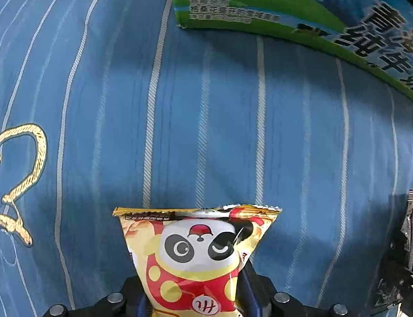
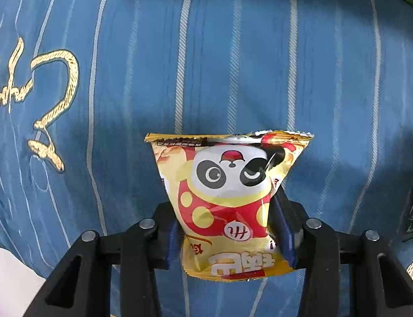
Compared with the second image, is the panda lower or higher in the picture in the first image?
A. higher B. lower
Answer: B
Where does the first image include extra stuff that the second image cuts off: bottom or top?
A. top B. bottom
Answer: A
